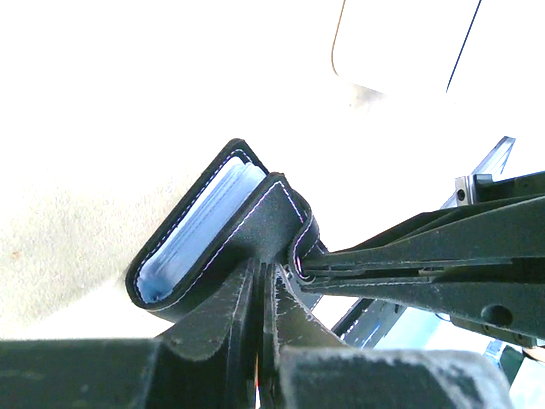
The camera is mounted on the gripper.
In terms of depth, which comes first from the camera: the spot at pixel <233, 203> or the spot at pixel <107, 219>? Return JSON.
{"result": "spot at pixel <107, 219>"}
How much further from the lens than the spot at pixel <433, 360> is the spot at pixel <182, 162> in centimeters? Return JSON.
{"result_cm": 10.7}
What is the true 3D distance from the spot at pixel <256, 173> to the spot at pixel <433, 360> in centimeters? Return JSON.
{"result_cm": 13.3}
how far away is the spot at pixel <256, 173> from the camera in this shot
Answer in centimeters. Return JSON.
{"result_cm": 16.0}
